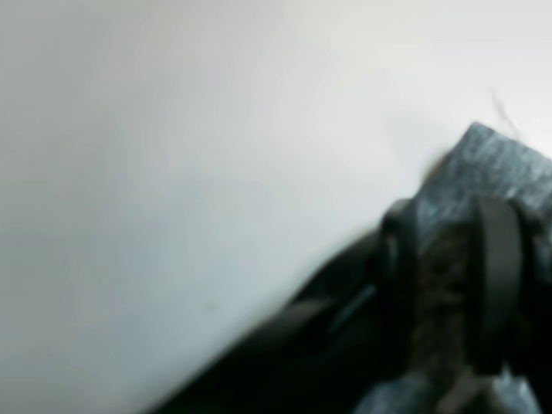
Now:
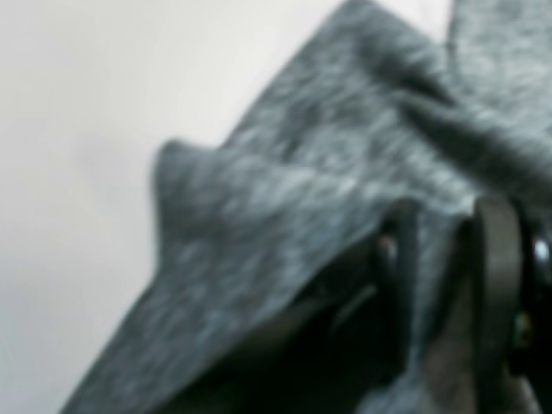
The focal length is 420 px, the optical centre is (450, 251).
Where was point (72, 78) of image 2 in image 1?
[499, 77]
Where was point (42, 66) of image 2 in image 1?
[475, 63]
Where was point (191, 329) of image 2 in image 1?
out of view
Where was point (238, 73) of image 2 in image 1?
out of view
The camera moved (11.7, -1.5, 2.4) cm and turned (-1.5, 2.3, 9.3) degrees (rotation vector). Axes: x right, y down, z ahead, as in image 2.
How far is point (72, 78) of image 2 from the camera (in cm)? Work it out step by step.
Match in image 1: (499, 77)
Lens distortion: too large to triangulate
Depth ≈ 12.7 cm
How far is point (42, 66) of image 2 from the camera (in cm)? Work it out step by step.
Match in image 1: (475, 63)
Lens distortion: too large to triangulate
Depth ≈ 12.7 cm
